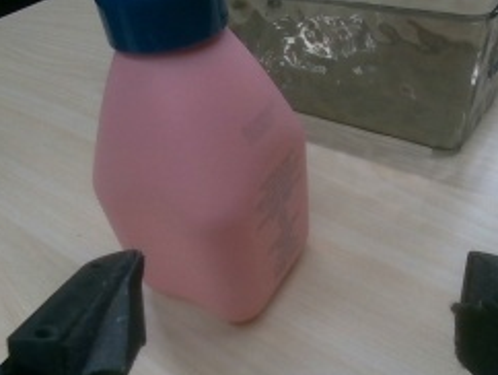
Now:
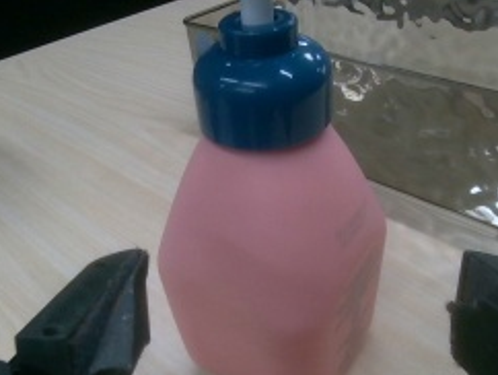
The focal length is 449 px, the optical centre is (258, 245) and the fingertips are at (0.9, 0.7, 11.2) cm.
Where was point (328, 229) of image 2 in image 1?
[235, 126]
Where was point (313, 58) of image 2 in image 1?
out of view
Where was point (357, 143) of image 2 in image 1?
[288, 76]
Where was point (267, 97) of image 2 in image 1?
out of view
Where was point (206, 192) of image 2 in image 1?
[123, 102]
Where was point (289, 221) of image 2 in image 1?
[197, 119]
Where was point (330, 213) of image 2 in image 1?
[235, 110]
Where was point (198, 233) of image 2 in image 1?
[121, 143]
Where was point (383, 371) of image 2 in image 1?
[322, 279]
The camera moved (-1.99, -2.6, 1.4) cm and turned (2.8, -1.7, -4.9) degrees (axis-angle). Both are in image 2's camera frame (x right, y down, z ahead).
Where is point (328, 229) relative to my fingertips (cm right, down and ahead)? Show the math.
In image 1: (235, 126)
Lens distortion: small
Corrected for the turn = (235, 126) rotated by (-2.8, 1.7, 4.9) degrees = (258, 148)
Parallax in y = 148 − 229 = -81 px
Pixels from centre = 148 − 245 = -97 px
Depth = (focal length × move down − pixels from centre × move ahead) / parallax = (449 × (-2.6) − (-97) × 1.4) / (-81) = (-1167.4 − (-135.8)) / (-81) = -1031.6 / (-81) = 12.7 cm
Right of the camera = (x − centre x) × depth / focal length = (328 − 258) × 12.7 / 449 = 2.0 cm
Down from the camera = (y − centre y) × depth / focal length = (229 − 245) × 12.7 / 449 = -0.5 cm
From the fingertips = (right, down, depth) − fingertips = (2.0, -0.5, 12.7) − (0.9, 0.7, 11.2) = (1.1, -1.2, 1.5) cm
Between the fingers? no
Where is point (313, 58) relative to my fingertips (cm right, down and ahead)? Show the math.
In image 1: out of view, so can't triangulate
Depth by eye ≈ 11.2 cm
Right of the camera = (x − centre x) × depth / focal length = (313 − 258) × 11.2 / 449 = 1.4 cm
Down from the camera = (y − centre y) × depth / focal length = (58 − 245) × 11.2 / 449 = -4.7 cm
From the fingertips = (right, down, depth) − fingertips = (1.4, -4.7, 11.2) − (0.9, 0.7, 11.2) = (0.5, -5.4, 0.0) cm
Between the fingers? no
